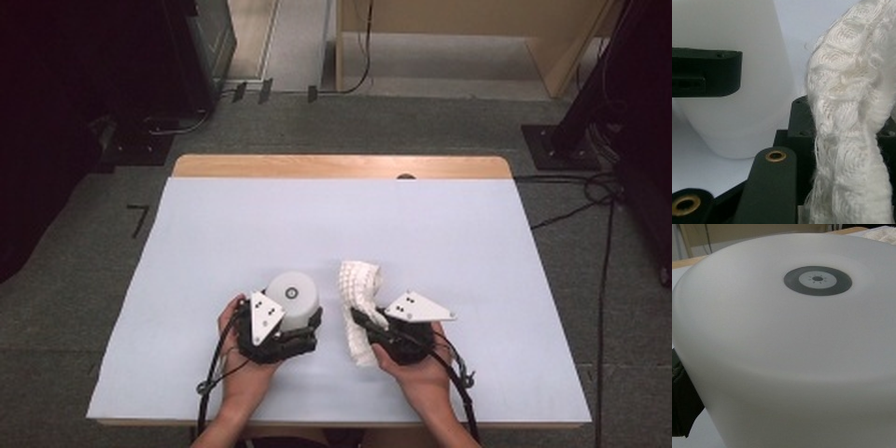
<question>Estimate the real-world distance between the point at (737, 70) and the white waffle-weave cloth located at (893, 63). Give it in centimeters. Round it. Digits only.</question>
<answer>8</answer>
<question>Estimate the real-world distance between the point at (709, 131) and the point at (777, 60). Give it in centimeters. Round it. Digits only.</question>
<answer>7</answer>
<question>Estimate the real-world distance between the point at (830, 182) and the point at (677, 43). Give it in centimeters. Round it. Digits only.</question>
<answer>10</answer>
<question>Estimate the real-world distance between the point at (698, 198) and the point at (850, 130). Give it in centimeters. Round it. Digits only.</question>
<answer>4</answer>
